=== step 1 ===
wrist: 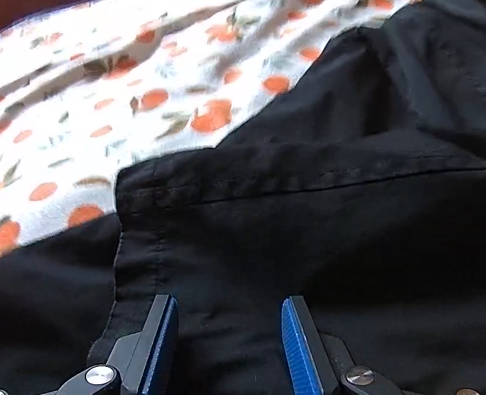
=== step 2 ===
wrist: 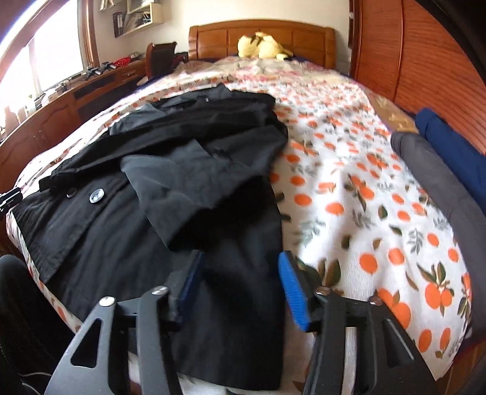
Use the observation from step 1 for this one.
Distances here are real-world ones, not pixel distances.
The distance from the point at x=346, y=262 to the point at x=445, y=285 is 0.046m.
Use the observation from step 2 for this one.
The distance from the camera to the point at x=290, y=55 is 1.183m.
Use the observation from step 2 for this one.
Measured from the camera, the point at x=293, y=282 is 0.081m away.
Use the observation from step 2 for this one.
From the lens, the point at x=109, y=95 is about 1.056m away.
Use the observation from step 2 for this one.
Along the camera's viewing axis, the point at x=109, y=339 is 0.039m out.
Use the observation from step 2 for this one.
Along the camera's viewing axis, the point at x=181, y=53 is 1.313m out.
